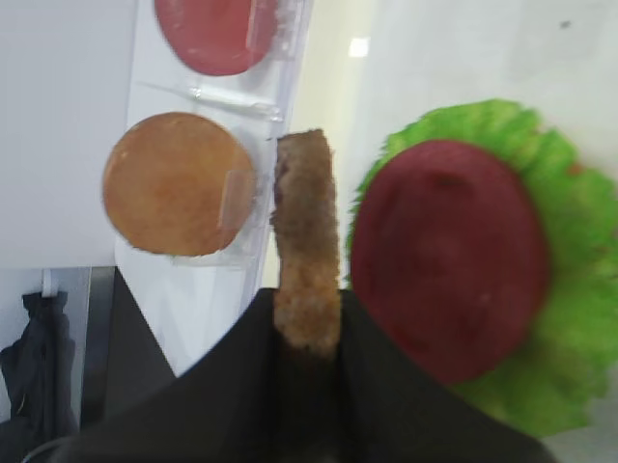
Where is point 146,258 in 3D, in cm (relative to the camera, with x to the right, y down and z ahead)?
(-20.5, 5.1, 58.5)

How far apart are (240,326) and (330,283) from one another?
0.020 metres

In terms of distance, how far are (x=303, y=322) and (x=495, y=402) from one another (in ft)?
0.275

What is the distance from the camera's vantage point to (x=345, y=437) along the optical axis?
88 mm

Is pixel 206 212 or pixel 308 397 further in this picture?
pixel 206 212

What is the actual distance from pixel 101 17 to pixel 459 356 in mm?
692

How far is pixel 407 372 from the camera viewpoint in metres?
0.079

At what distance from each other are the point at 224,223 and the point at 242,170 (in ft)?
0.124

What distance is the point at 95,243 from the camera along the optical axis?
0.739m

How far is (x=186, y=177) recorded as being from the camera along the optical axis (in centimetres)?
29.9

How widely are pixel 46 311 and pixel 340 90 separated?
4.026ft

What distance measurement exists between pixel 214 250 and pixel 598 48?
247mm

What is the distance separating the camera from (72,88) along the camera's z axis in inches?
26.40

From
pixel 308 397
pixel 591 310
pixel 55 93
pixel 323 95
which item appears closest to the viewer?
pixel 308 397

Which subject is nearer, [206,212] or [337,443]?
[337,443]

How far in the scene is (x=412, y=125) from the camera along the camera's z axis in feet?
0.588

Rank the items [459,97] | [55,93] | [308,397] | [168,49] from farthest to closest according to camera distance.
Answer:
[55,93]
[168,49]
[459,97]
[308,397]

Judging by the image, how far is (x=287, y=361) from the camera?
94mm

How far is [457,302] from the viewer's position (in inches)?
5.87

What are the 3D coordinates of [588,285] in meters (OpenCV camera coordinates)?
(0.072, 0.018, 0.123)

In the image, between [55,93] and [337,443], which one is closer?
[337,443]

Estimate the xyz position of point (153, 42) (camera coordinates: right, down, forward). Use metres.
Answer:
(-0.198, -0.217, 0.592)

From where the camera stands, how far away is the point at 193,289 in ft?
1.446
